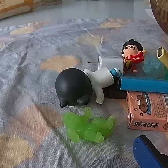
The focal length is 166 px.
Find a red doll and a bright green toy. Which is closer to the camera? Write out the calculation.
Red doll: at (132, 54), depth ≈ 21.4 cm
Bright green toy: at (88, 126), depth ≈ 14.1 cm
Depths: 14.1 < 21.4
Closer: bright green toy
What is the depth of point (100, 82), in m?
0.17
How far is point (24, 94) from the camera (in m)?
0.19
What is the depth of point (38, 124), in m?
0.16
